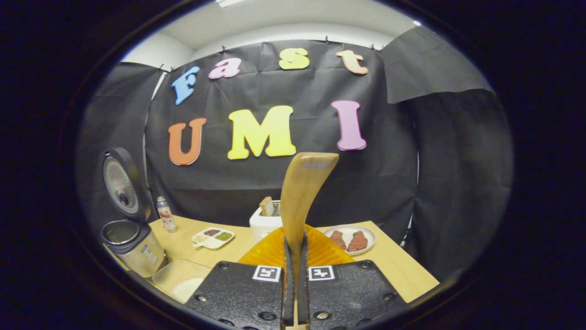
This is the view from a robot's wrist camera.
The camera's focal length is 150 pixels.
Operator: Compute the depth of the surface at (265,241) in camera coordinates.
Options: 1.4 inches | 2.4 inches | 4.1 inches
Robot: 4.1 inches
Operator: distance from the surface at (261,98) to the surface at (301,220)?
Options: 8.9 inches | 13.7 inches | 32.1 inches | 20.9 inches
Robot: 32.1 inches
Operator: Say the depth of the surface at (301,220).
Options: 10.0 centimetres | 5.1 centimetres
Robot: 10.0 centimetres
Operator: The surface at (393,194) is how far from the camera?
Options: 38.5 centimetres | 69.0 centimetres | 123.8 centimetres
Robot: 69.0 centimetres
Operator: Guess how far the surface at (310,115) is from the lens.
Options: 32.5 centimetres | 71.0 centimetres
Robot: 71.0 centimetres
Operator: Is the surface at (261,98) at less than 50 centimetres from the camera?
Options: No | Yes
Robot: No
